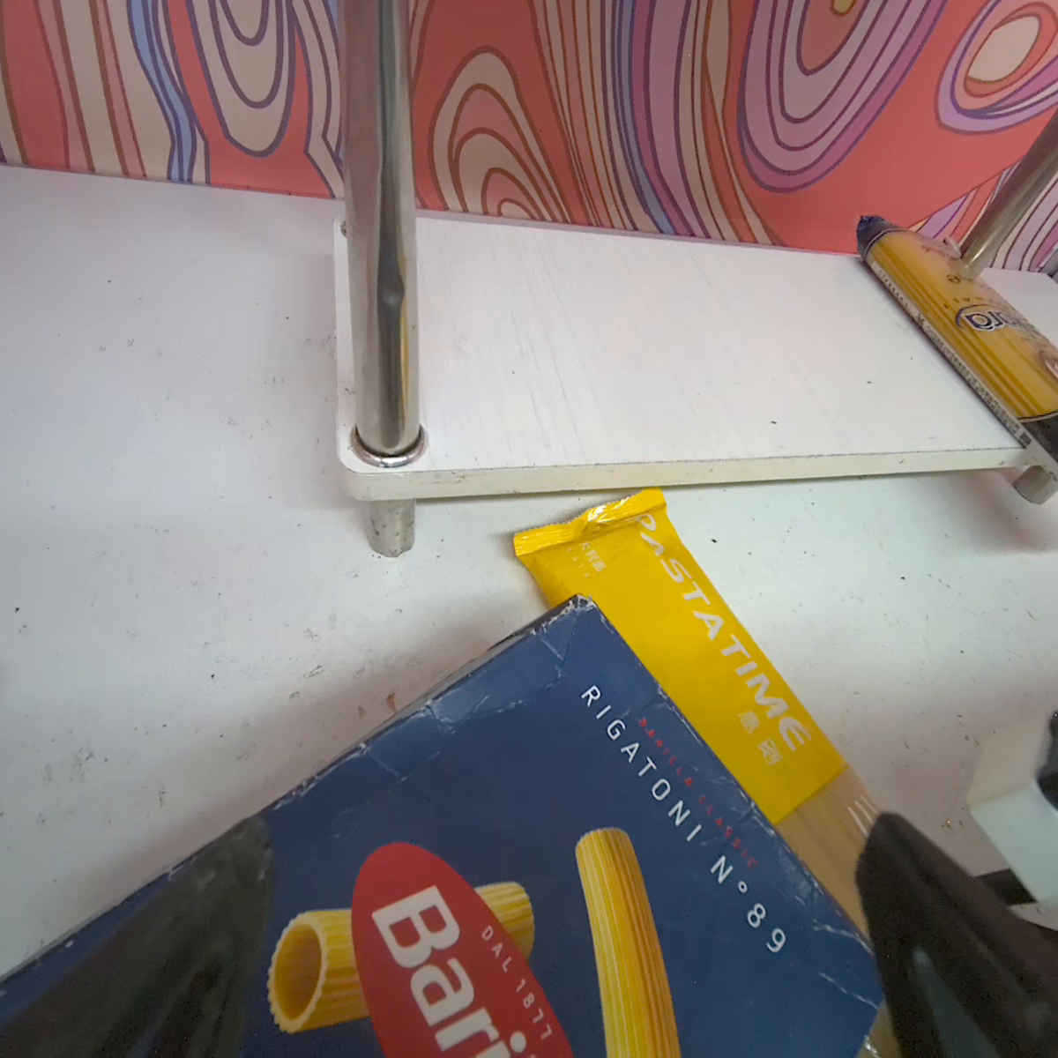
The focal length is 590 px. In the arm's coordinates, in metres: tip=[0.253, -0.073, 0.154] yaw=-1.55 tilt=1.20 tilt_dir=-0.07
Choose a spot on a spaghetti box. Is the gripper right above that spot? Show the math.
Spaghetti box: pixel (525, 883)
Spot straight below the gripper: (492, 944)
Gap right in the image ≈ 0.008 m
Gap up in the image ≈ 0.014 m
Image right, in the arm's axes = (cos(yaw), sin(yaw)) = (cos(-1.55), sin(-1.55)) = (0.021, -1.000)
Image up, in the arm's axes = (-sin(yaw), cos(yaw)) = (1.000, 0.021)
Move = gap right * image right + gap up * image up = 0.008 * (0.021, -1.000) + 0.014 * (1.000, 0.021) = (0.014, -0.008) m
New position = tip + move = (0.253, -0.073) + (0.014, -0.008) = (0.267, -0.081) m
Distance to move = sqrt(0.014^2 + (-0.008)^2) = 0.016 m
Lined up (within 0.02 m)? 0.016 < 0.02, so yes
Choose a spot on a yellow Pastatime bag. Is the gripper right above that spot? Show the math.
Yellow Pastatime bag: pixel (613, 556)
Spot straight below the gripper: (492, 944)
Gap right in the image ≈ 0.053 m
Gap up in the image ≈ 0.152 m
Image right, in the arm's axes = (cos(yaw), sin(yaw)) = (cos(-1.55), sin(-1.55)) = (0.021, -1.000)
Image up, in the arm's axes = (-sin(yaw), cos(yaw)) = (1.000, 0.021)
Move = gap right * image right + gap up * image up = 0.053 * (0.021, -1.000) + 0.152 * (1.000, 0.021) = (0.153, -0.050) m
New position = tip + move = (0.253, -0.073) + (0.153, -0.050) = (0.406, -0.123) m
Distance to move = sqrt(0.153^2 + (-0.050)^2) = 0.161 m
Lined up (within 0.02 m)? 0.161 >= 0.02, so no
